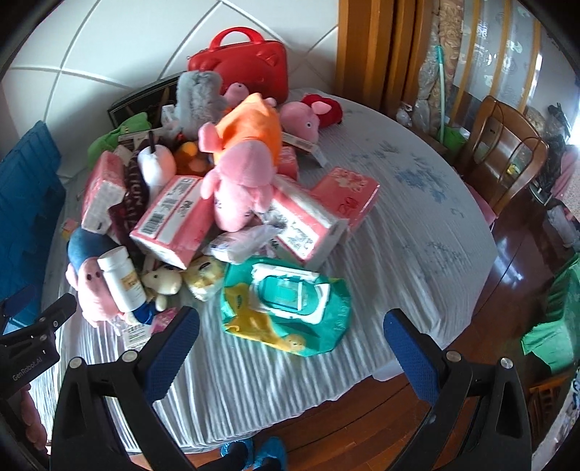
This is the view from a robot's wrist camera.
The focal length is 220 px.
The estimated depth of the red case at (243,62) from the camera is 46 cm.
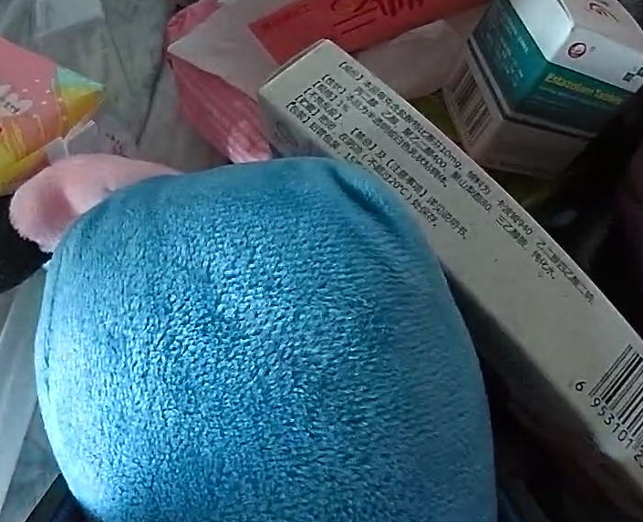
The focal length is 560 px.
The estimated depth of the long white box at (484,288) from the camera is 11 cm.
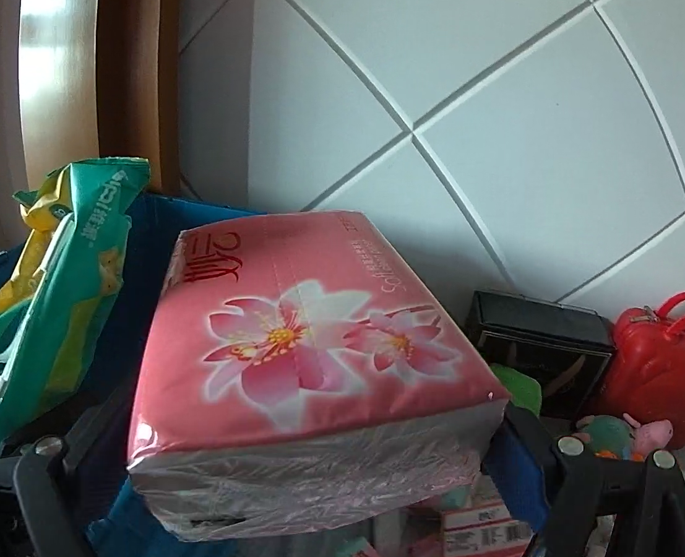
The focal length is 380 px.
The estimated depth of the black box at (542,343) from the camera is 57 cm.
